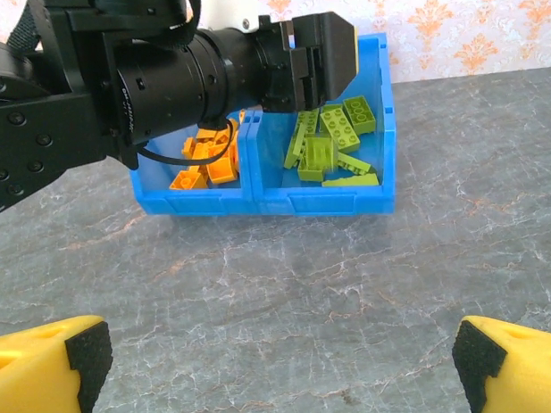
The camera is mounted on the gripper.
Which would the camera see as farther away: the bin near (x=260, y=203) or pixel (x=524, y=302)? bin near (x=260, y=203)
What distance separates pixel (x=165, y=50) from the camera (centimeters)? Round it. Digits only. 19
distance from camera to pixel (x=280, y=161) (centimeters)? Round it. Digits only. 45
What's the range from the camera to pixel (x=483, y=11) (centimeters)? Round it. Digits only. 47
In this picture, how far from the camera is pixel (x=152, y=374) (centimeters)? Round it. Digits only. 35
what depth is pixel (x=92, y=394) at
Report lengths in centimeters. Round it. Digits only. 9
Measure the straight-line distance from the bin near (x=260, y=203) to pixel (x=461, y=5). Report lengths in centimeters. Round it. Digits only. 40
